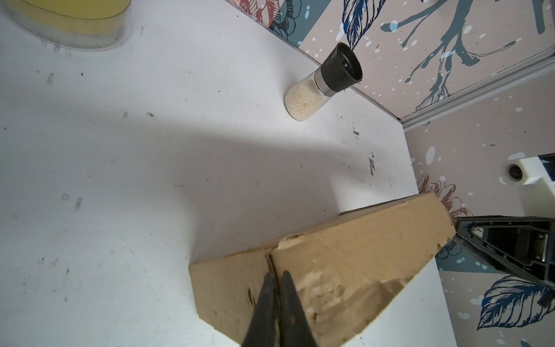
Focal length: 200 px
> Gripper needs to go left or right to reach the box at (345,255)?
1) right 2) left
1) right
> Gripper vs the grinder at (324,81) in the camera picture: move up or move down to point straight at it?
1) up 2) down
1) up
> The grinder at (324,81) left of the gripper?
1) Yes 2) No
2) No
> how far forward along the gripper's axis is the grinder at (324,81) relative to the finger tips
1) 0.27 m 2) 0.60 m
1) 0.27 m
